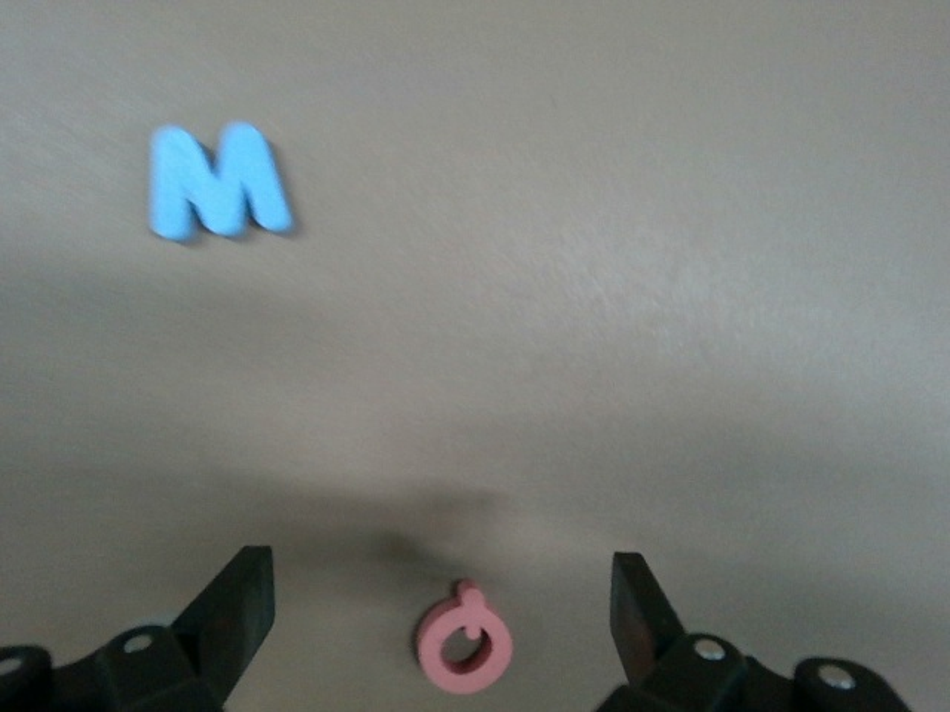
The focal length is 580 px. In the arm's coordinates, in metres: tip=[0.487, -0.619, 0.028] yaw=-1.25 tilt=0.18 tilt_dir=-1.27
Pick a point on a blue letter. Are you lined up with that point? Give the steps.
Blue letter: at (245, 178)
Going straight down, the gripper lands at: (431, 534)
Error right in the image ≈ -0.053 m
Error up in the image ≈ 0.117 m
Image right, in the arm's axes = (cos(yaw), sin(yaw)) = (cos(-1.25), sin(-1.25)) = (0.315, -0.949)
Image up, in the arm's axes = (-sin(yaw), cos(yaw)) = (0.949, 0.315)
Move = error right × image right + error up × image up = -0.053 × (0.315, -0.949) + 0.117 × (0.949, 0.315) = (0.094, 0.087) m
New position = tip + move = (0.487, -0.619) + (0.094, 0.087) = (0.581, -0.532) m
Length of the move = √(0.094² + 0.087²) = 0.128 m
Lined up (within 0.02 m)? 0.128 ≥ 0.02, so no
